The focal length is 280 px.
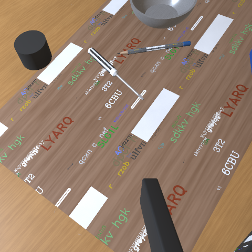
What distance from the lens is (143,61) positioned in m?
0.427

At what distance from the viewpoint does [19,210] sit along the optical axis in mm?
328

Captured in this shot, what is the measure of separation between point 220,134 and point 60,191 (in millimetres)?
211

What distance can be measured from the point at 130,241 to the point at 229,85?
24.4 cm

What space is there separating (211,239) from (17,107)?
0.300 metres

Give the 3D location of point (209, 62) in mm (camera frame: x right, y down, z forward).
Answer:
(120, -92, 422)

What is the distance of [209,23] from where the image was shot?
1.506 ft

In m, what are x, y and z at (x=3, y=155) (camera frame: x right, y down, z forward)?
(-0.162, 0.039, 0.360)

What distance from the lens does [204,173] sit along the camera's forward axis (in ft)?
1.128

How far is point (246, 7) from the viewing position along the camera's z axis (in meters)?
0.473

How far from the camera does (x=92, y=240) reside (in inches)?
12.25

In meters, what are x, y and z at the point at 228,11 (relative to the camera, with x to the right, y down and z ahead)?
(0.163, -0.183, 0.469)

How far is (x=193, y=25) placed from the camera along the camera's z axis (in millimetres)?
458

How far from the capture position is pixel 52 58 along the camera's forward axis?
1.432 ft

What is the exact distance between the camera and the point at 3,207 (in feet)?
1.081
